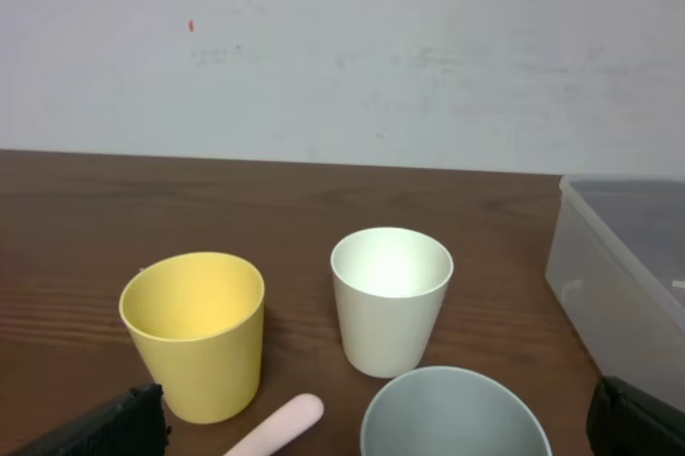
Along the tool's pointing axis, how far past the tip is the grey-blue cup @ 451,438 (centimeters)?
9
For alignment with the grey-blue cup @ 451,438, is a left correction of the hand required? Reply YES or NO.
NO
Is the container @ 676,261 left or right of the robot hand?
right
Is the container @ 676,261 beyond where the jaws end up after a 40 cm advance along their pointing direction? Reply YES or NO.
NO
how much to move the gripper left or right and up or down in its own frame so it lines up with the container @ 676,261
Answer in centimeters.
right by 29, down by 12
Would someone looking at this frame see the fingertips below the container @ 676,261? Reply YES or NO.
YES
